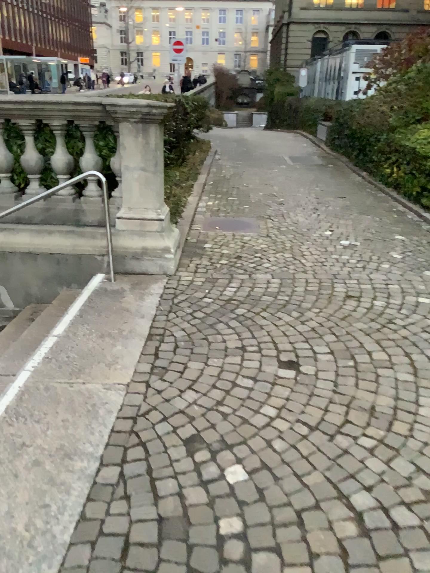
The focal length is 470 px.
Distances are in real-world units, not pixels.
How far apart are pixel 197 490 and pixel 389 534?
29.4 inches

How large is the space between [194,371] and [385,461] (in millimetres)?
1139

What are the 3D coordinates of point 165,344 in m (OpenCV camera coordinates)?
(-0.31, 0.42, 3.06)

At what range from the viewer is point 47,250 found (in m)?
4.20

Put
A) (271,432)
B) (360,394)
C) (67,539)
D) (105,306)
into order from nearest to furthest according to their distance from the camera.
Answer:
(67,539) < (271,432) < (360,394) < (105,306)

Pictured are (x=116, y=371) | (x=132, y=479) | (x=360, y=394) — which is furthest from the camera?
(x=116, y=371)

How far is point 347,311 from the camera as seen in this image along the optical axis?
356 centimetres

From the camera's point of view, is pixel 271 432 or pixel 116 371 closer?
pixel 271 432

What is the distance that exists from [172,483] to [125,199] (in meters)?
2.74

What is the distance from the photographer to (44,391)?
255 centimetres

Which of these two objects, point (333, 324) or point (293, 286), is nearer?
point (333, 324)

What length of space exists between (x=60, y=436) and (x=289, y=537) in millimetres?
1119

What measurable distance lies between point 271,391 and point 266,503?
30.6 inches

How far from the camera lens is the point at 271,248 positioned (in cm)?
495

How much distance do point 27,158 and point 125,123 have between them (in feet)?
3.35

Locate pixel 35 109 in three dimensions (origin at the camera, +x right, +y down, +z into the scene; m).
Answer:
(-1.54, -1.47, 4.07)

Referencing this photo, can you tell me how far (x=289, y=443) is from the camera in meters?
2.21

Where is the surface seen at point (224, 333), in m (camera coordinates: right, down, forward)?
(0.07, 0.36, 3.24)

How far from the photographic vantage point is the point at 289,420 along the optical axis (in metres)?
2.37

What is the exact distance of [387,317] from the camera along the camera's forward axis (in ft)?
11.3

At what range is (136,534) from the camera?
1728 mm

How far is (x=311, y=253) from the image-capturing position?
4.82 m

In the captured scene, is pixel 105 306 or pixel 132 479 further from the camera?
pixel 105 306
